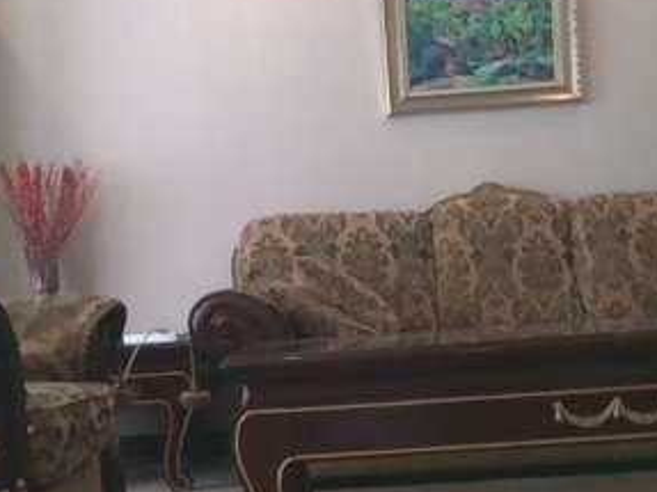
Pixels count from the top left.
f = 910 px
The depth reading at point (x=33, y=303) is 230cm.
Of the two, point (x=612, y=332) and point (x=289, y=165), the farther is point (x=289, y=165).
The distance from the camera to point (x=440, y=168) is 372cm.
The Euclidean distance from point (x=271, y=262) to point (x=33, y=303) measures 121cm.
